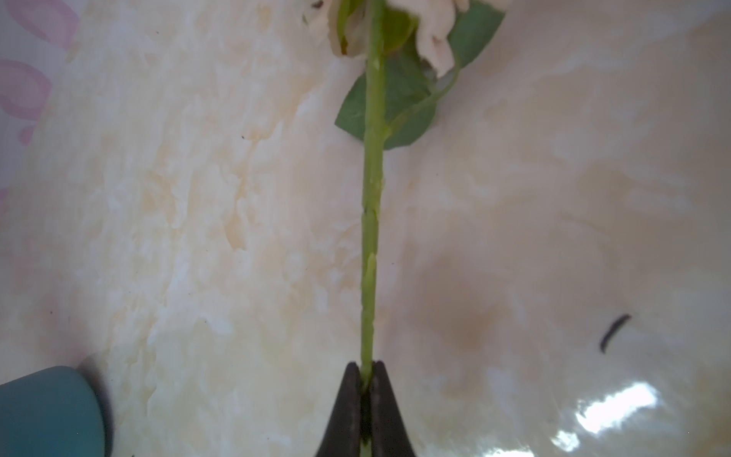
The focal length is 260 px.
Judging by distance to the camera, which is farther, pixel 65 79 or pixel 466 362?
pixel 65 79

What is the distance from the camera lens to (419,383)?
11.0 cm

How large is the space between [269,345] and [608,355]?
0.477ft

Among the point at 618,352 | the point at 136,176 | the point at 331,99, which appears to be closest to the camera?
the point at 618,352

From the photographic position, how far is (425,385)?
0.357 ft

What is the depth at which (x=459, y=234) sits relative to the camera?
0.104 metres

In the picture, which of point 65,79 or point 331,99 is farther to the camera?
point 65,79

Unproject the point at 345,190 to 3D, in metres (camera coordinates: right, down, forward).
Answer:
(-0.010, -0.017, 0.123)

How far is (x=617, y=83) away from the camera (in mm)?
86

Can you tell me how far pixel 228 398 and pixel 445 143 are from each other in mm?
177

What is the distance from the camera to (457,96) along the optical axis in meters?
0.104

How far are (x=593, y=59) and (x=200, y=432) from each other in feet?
0.859

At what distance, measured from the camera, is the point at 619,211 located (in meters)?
0.086

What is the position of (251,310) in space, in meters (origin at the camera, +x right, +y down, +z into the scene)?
(-0.065, 0.043, 0.145)

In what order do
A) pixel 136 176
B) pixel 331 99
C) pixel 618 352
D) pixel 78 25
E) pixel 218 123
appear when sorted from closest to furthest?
1. pixel 618 352
2. pixel 331 99
3. pixel 218 123
4. pixel 136 176
5. pixel 78 25

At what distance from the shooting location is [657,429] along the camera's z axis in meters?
0.082

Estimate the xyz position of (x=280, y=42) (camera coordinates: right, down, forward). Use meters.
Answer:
(-0.045, -0.092, 0.137)

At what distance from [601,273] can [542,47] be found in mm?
77

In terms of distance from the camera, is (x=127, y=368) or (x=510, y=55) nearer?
(x=510, y=55)

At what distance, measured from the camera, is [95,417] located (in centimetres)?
18.9

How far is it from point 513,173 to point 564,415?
0.083m

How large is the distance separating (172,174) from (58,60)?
7.96 inches

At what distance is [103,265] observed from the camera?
7.99 inches
